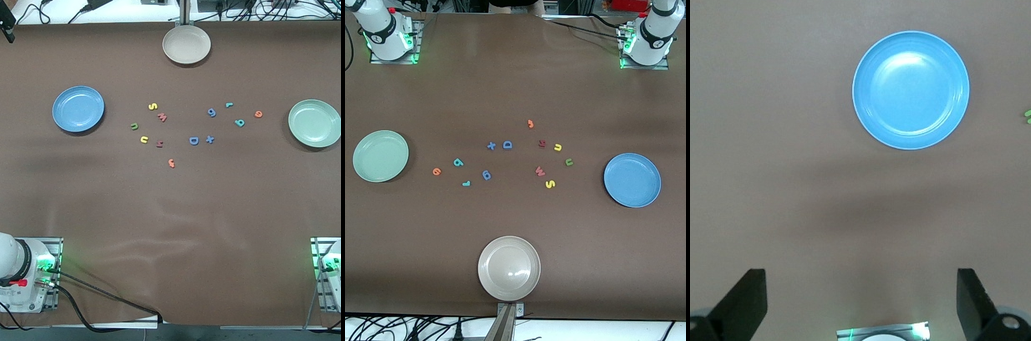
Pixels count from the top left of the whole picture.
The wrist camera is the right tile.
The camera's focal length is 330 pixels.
How far the fingers are from the blue plate @ column 910, row 90? -> 436 mm
